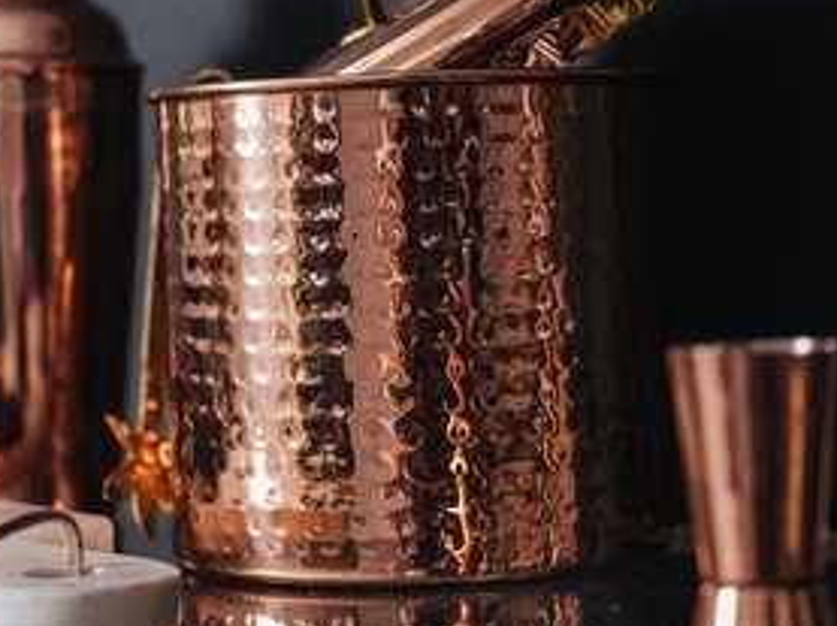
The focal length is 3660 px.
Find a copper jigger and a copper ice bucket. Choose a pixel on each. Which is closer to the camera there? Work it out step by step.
Copper jigger: at (759, 521), depth ≈ 105.3 cm
Copper ice bucket: at (412, 325), depth ≈ 120.5 cm
Comparison: 105.3 < 120.5
Closer to the camera: copper jigger
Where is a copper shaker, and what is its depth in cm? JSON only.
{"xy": [31, 207], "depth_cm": 140.7}
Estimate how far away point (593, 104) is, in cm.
124.0
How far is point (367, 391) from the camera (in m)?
1.208
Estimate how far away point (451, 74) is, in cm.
120.5
